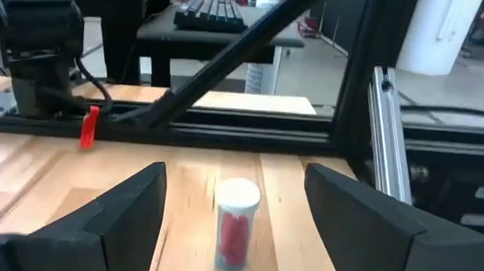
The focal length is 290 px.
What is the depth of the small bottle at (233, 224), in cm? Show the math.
True size: about 2.2 cm
Endpoints: (217, 224), (252, 224)
Apparent size = 252 - 217 = 35 px
Distance = focal length * true size / apparent size = 290 * 2.2 / 35 = 18.2 cm
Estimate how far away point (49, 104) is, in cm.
33.3
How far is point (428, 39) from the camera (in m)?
3.208
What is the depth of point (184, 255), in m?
0.205
